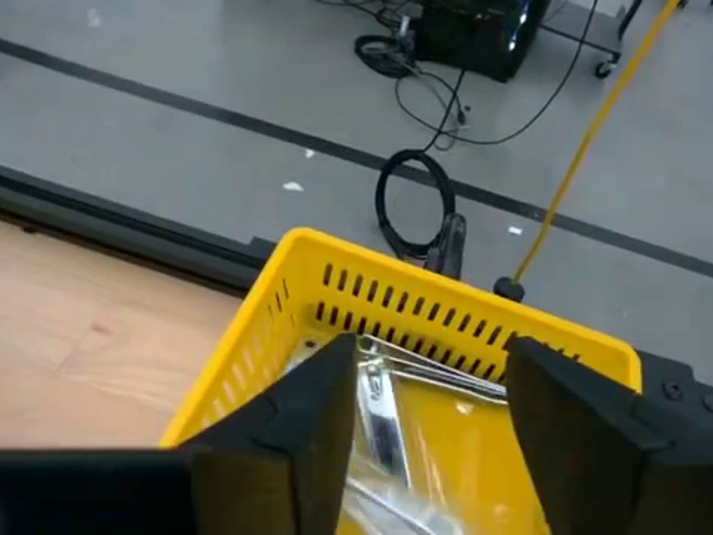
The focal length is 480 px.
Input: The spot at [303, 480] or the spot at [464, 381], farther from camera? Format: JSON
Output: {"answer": "spot at [464, 381]"}
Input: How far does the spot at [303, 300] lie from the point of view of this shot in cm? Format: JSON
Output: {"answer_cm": 20.8}
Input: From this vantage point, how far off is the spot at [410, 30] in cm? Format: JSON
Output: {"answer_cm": 193.5}
